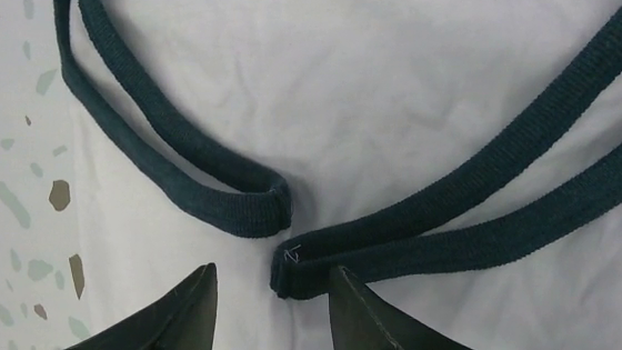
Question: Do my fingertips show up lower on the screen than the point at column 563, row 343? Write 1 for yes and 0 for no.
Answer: 0

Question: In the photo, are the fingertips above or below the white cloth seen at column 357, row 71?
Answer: below

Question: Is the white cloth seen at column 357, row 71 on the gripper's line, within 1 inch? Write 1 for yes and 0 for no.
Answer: 0

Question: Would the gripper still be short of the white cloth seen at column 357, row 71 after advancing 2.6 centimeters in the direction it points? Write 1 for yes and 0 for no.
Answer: 1

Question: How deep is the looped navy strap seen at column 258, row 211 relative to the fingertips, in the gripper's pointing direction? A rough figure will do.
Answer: 0.02 meters

